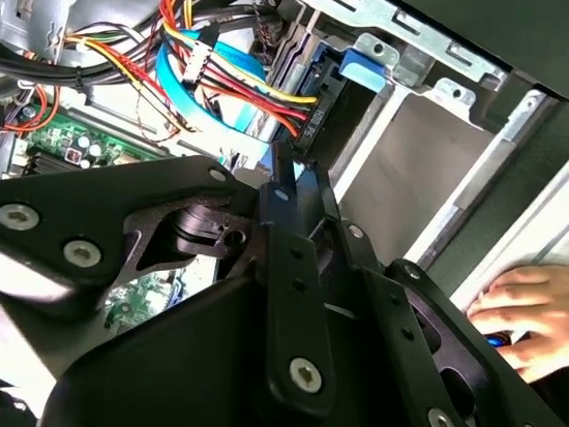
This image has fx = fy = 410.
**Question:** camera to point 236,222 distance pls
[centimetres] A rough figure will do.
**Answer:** Approximately 11 centimetres.

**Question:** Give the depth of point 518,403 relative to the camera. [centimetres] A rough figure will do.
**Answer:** Approximately 9 centimetres.

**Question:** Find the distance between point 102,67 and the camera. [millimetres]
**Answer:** About 244 millimetres.

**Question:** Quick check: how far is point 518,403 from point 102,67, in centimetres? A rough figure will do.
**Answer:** I get 26 centimetres.

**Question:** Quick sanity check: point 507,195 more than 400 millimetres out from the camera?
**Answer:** No

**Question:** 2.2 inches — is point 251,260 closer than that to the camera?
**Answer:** No

